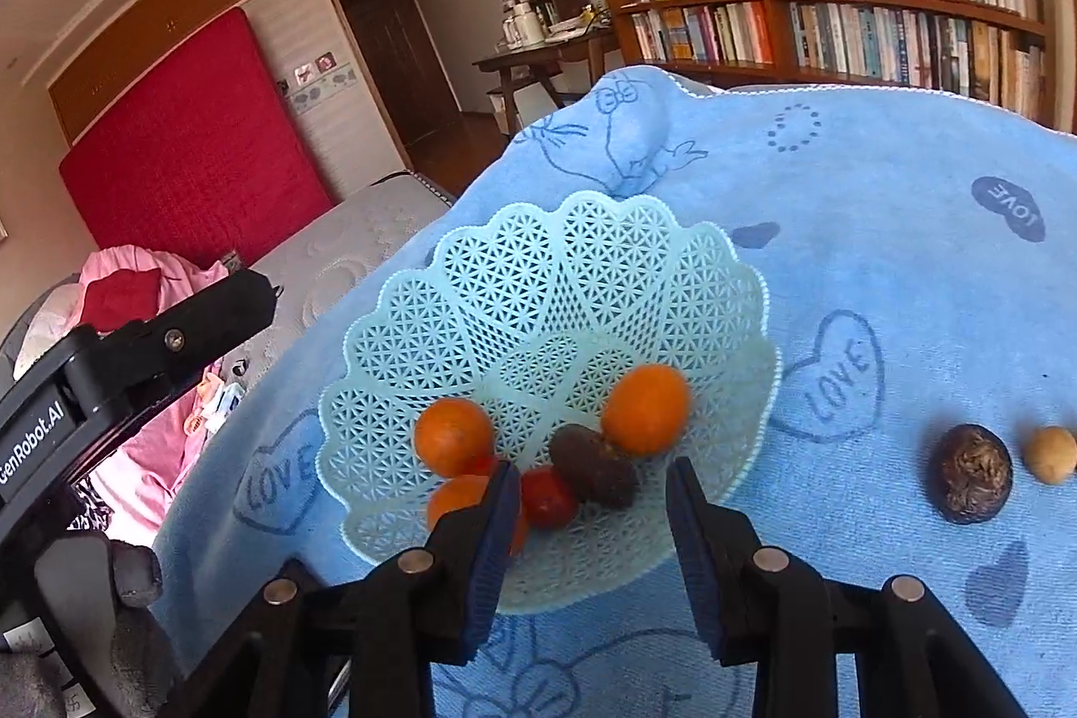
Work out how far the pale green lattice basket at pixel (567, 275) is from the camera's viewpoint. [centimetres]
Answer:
About 27.1 centimetres
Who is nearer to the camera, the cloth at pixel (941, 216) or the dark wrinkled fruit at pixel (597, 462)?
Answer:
The dark wrinkled fruit
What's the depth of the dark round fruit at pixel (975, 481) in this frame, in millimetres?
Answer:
About 128 millimetres
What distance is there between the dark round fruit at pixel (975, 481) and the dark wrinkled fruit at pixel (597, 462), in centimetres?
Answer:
About 15.1 centimetres
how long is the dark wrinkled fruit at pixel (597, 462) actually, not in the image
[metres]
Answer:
About 0.042 metres
